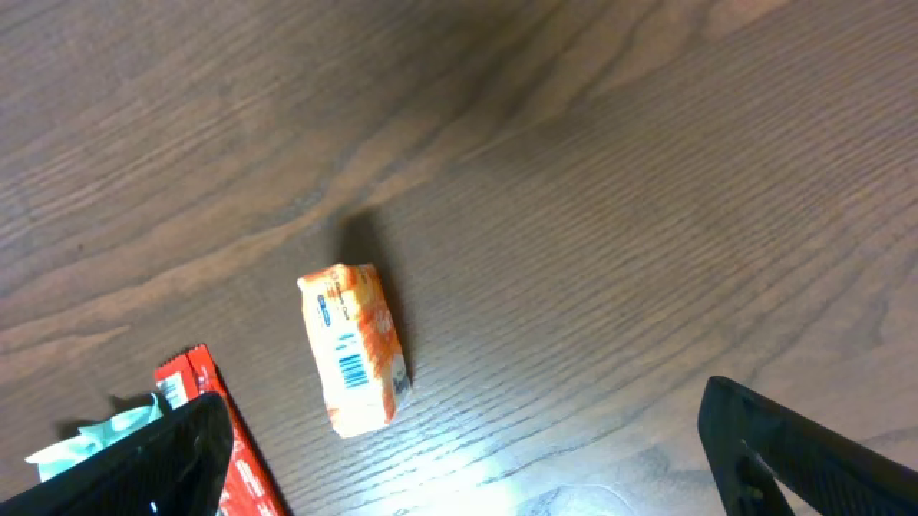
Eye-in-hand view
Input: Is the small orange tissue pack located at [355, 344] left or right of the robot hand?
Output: left
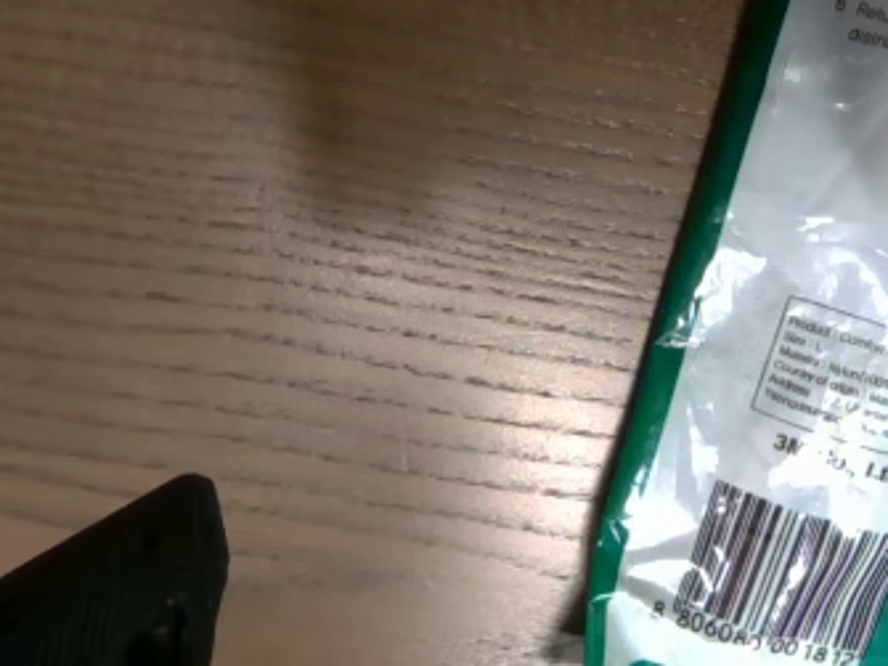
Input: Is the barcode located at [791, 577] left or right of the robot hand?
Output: right
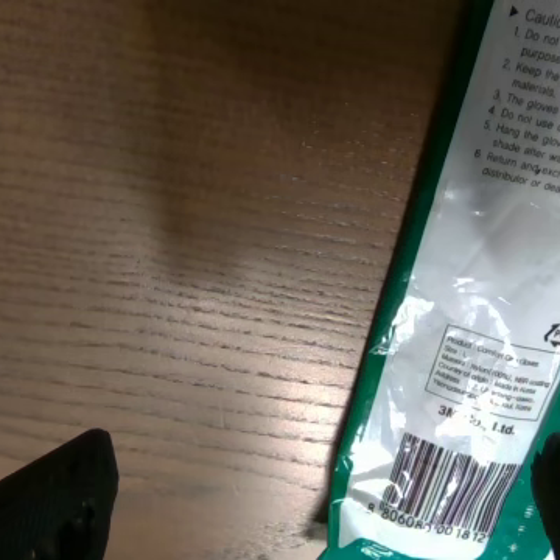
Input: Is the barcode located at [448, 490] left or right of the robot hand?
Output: right
